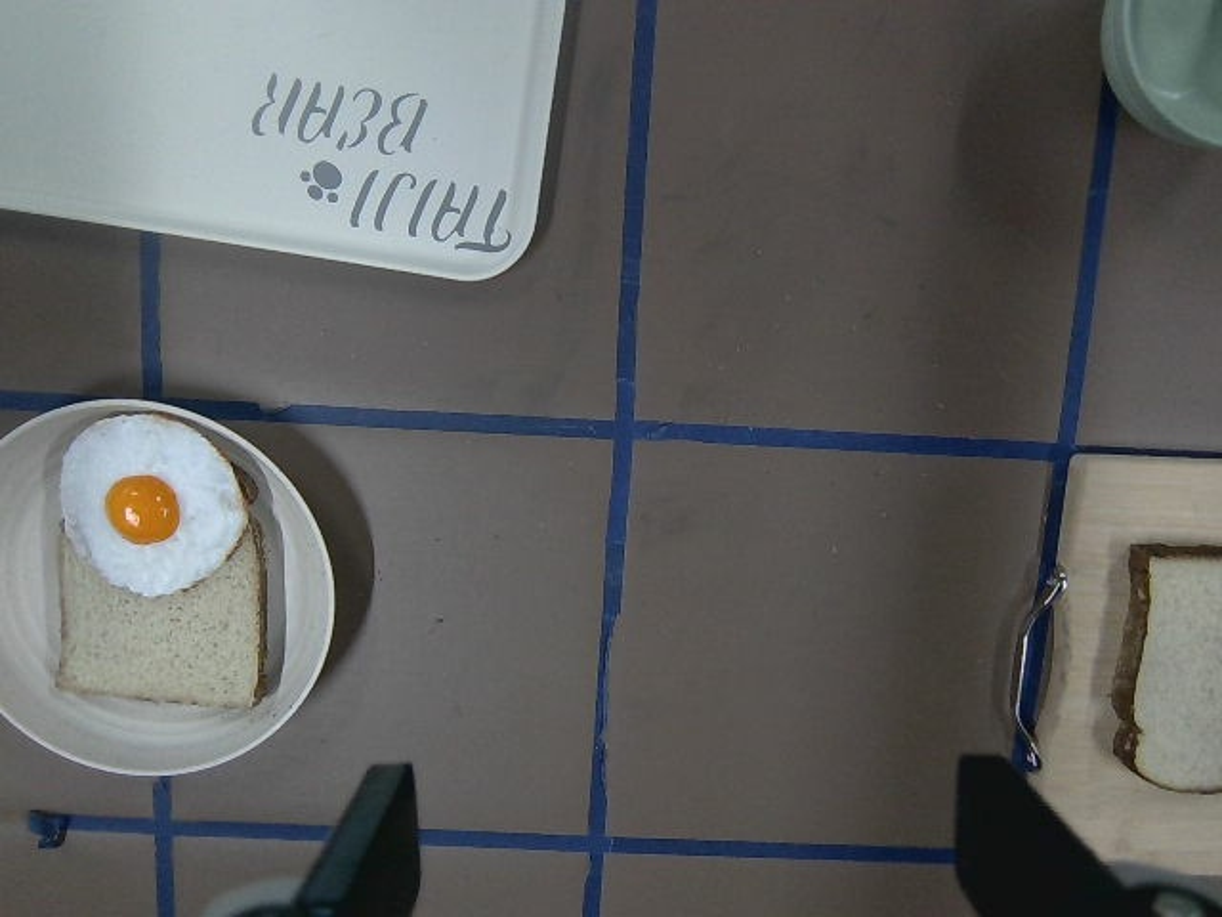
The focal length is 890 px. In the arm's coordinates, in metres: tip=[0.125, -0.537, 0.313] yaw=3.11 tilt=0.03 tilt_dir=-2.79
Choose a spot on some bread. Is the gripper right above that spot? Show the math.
Bread: at (1169, 669)
Spot straight below the gripper: (624, 507)
Offset right in the picture: about 0.288 m
Offset up in the picture: about -0.090 m
Picture right, in the arm's axes = (cos(yaw), sin(yaw)) = (cos(3.11), sin(3.11)) = (-1.000, 0.032)
Picture up, in the arm's axes = (-sin(yaw), cos(yaw)) = (-0.032, -1.000)
Move = offset right * picture right + offset up * picture up = 0.288 * (-1.000, 0.032) + (-0.090) * (-0.032, -1.000) = (-0.285, 0.099) m
Target = tip + move = (0.125, -0.537) + (-0.285, 0.099) = (-0.160, -0.438) m
Distance to move = sqrt((-0.285)^2 + 0.099^2) = 0.302 m
Lined up (within 0.02 m)? 0.302 >= 0.02, so no
